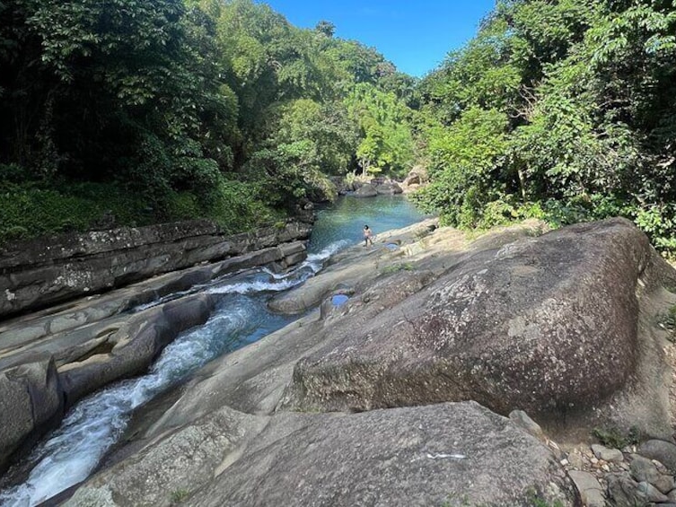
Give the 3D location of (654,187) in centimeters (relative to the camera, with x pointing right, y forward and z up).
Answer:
(799, 988, 168)

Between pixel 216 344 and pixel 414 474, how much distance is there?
973 cm

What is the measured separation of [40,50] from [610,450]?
17.2m

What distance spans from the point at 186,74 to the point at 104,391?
1206 centimetres

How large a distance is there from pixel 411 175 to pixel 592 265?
5769cm

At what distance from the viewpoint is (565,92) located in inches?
487

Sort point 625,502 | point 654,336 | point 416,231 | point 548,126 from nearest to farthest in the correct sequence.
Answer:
point 625,502, point 654,336, point 548,126, point 416,231

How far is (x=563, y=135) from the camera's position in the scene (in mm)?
11086

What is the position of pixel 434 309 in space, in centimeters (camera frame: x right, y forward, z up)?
(127, 528, -74)

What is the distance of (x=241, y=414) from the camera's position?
19.3 ft

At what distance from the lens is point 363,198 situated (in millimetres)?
51658

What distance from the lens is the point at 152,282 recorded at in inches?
616

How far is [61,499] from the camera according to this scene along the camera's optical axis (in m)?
5.77

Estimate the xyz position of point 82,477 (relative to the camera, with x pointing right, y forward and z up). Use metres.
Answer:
(-4.21, 6.84, -3.70)

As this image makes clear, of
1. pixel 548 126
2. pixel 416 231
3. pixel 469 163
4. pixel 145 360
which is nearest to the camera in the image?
pixel 145 360

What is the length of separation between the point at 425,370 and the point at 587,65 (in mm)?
10474

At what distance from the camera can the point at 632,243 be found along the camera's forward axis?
6192mm

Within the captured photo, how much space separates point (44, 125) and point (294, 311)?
36.9 ft

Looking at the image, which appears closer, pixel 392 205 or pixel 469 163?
pixel 469 163

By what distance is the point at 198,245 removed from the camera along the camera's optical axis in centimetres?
1896

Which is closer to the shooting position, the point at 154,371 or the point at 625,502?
the point at 625,502

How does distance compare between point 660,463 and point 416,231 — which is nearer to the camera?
point 660,463

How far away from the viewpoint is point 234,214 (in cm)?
2308
